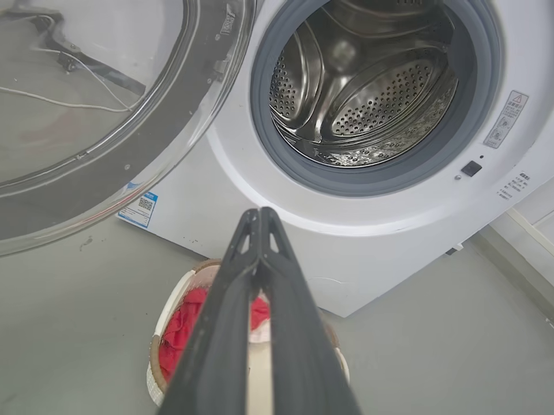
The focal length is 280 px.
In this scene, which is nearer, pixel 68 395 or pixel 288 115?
pixel 68 395

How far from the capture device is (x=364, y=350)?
0.74 m

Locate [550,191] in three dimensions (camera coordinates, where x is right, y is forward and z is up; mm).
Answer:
(1482, 1527, 89)

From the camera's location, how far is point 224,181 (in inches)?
20.10

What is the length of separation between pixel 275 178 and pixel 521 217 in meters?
1.79

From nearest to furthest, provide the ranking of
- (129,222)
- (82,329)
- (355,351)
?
(82,329) → (129,222) → (355,351)

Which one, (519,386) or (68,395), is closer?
(68,395)

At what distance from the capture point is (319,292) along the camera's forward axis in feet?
2.22

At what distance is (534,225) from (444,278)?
91.3 cm

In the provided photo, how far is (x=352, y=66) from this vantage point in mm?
734

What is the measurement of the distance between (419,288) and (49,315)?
42.33 inches

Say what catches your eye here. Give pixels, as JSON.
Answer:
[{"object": "door", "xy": [88, 173]}]

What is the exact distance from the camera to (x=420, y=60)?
0.71 meters

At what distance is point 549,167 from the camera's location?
1.386 ft

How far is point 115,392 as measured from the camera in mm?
433

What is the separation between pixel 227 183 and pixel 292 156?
126mm

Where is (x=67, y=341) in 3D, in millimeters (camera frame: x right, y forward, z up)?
(-343, 446, -221)

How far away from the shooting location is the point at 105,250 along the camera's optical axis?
0.58 metres
